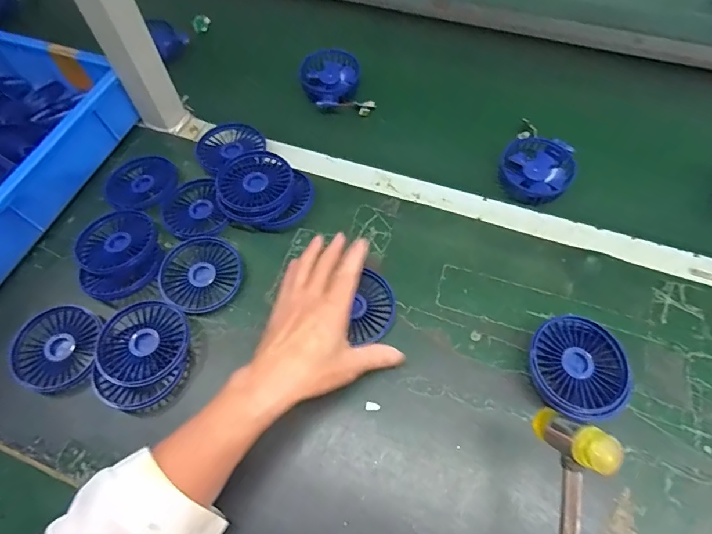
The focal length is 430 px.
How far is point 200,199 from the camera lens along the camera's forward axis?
526 millimetres

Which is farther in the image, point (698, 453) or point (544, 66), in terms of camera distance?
point (544, 66)

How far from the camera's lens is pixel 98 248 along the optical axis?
1.592ft

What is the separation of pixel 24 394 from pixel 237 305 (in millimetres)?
224

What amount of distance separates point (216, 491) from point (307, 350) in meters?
0.132

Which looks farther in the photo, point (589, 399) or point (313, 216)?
point (313, 216)

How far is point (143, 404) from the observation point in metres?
0.420

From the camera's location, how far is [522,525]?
0.361 meters

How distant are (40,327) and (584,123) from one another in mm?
909

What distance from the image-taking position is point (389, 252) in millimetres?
488

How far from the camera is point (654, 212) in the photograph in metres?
0.781

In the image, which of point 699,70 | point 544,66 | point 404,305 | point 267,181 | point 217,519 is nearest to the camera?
point 217,519

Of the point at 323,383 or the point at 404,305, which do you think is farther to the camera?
the point at 404,305

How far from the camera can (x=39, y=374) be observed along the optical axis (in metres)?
0.437

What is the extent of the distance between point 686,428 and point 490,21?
2.200ft

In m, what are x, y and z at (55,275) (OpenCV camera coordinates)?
(-0.351, 0.010, 0.509)

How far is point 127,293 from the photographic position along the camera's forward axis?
1.523ft

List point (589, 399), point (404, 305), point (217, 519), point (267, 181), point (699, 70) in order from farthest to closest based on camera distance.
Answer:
point (699, 70) → point (267, 181) → point (404, 305) → point (589, 399) → point (217, 519)

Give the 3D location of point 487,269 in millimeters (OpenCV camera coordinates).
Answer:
(144, 3, 470)

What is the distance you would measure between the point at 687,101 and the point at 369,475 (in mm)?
779

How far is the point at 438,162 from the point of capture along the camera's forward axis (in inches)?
35.73

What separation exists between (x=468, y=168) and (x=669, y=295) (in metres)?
0.530

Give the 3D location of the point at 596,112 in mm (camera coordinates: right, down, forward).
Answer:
(449, -287, 796)
